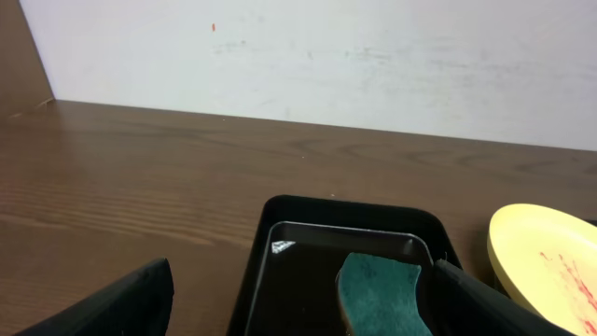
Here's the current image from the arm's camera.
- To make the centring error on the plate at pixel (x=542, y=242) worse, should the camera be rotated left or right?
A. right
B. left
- B
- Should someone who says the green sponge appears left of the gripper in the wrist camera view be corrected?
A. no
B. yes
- B
